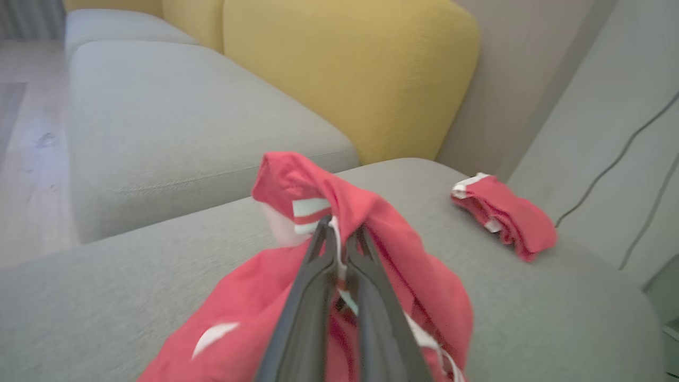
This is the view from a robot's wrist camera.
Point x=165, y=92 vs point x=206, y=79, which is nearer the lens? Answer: point x=165, y=92
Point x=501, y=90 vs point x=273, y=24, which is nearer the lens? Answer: point x=501, y=90
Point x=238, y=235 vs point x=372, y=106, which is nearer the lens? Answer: point x=238, y=235
